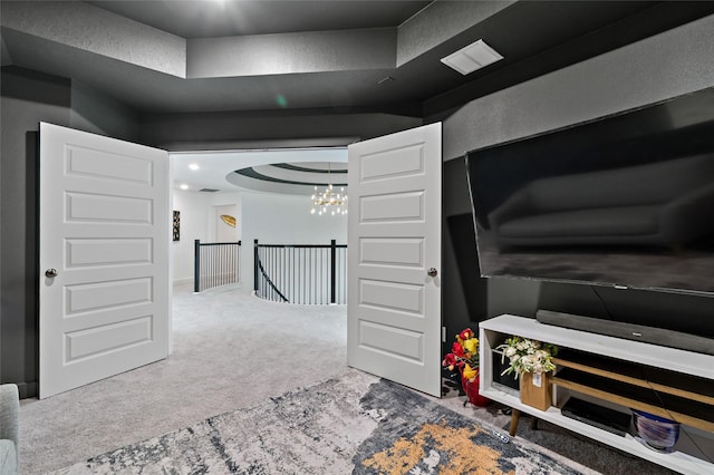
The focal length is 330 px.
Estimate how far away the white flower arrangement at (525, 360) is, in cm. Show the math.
Opposite edges: (493, 350), (557, 350)
Actual size ≈ 34.4 cm
Size in pixels = 557 - 493 = 64 px
Depth = focal length × actual size / size in pixels = 330 × 34.4 / 64 = 177.4 cm
